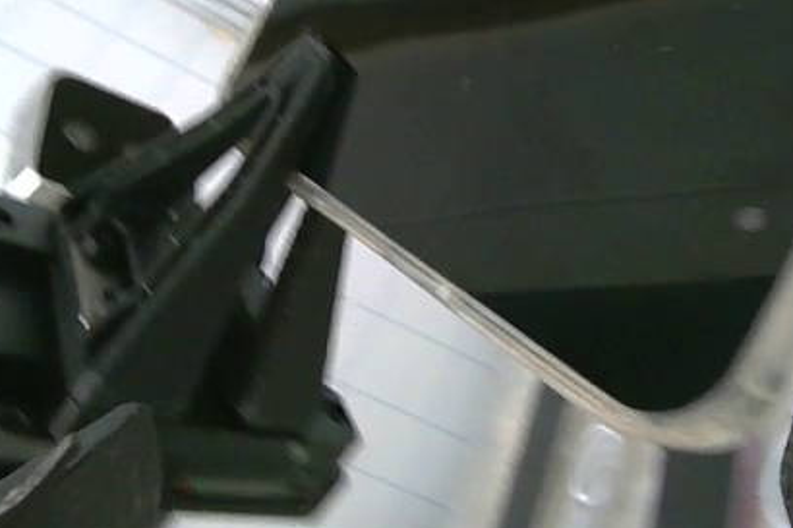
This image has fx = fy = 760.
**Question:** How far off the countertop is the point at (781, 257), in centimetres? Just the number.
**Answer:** 22.4

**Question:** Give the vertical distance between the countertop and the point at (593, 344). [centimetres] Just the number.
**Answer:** 23.2

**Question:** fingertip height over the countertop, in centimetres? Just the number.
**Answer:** 23.9

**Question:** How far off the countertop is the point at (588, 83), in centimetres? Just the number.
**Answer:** 24.4

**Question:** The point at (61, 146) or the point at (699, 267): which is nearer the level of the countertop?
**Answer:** point at (699, 267)

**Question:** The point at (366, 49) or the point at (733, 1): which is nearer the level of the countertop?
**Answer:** point at (733, 1)

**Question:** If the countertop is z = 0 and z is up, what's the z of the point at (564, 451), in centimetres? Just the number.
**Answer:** 0.0

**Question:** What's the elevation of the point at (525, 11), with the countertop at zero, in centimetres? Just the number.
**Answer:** 25.5

